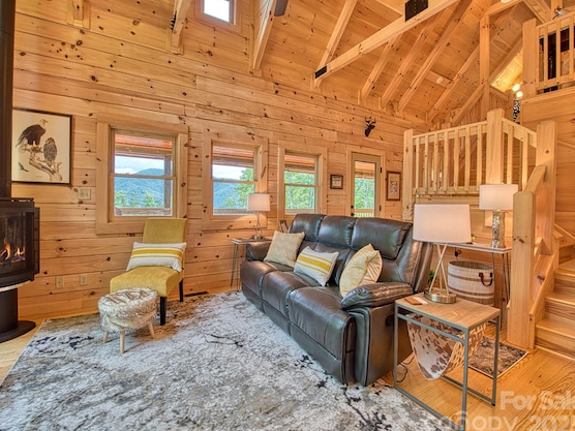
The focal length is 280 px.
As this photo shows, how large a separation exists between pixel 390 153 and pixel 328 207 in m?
2.04

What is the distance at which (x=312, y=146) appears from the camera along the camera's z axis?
15.5ft

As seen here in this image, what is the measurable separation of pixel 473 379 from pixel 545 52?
4.11 metres

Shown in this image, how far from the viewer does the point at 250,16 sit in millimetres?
3930

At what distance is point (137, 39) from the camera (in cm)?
324

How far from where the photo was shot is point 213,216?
12.8 feet

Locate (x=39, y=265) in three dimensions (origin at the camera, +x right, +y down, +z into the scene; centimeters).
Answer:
(-252, 50, 272)

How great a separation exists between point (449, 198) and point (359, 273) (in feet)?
9.54

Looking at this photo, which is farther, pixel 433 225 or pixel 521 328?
pixel 521 328

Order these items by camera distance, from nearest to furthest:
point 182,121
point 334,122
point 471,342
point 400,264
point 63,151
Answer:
1. point 471,342
2. point 400,264
3. point 63,151
4. point 182,121
5. point 334,122

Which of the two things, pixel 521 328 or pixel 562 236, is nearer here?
pixel 521 328

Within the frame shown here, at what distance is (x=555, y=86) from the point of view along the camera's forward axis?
3.66m

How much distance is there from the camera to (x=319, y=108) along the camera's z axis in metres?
4.79

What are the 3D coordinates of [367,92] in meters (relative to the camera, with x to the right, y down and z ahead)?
(1.53, -2.39, 5.30)

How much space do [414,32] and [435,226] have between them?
4.88 m

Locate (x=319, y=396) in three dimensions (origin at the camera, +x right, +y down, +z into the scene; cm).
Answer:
(19, 114, 182)

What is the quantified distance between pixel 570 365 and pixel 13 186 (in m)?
5.21

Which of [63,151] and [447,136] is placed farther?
[447,136]

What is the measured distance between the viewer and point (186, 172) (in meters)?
3.62

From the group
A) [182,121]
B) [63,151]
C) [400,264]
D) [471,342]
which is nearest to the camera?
[471,342]

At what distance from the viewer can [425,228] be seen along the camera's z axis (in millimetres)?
1856

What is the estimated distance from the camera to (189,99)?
360 cm

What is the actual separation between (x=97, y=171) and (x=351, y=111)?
4279 mm
